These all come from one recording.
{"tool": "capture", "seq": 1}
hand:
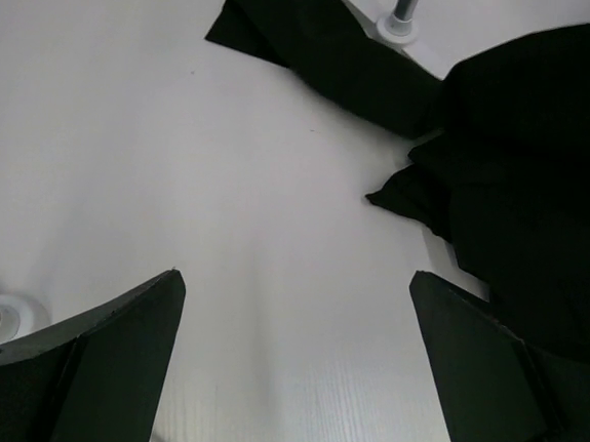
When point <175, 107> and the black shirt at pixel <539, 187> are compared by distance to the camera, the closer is the black shirt at pixel <539, 187>.
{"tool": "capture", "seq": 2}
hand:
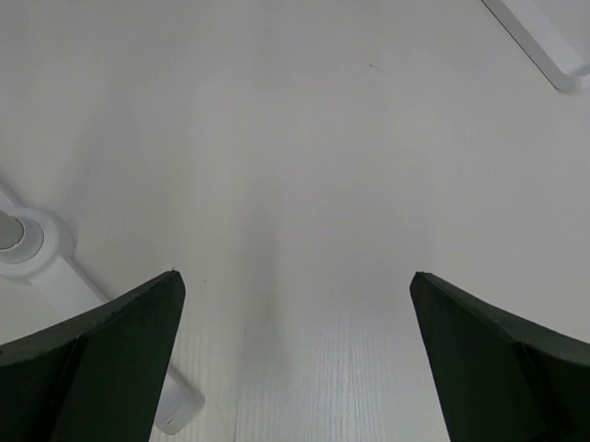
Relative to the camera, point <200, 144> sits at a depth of 14.6 inches.
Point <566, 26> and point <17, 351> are 23.0 inches apart.
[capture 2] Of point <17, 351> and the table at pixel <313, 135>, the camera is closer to point <17, 351>.
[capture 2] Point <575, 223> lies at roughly 15.1 inches from the camera.
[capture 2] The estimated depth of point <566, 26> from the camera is 18.0 inches.
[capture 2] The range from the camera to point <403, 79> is 16.2 inches.
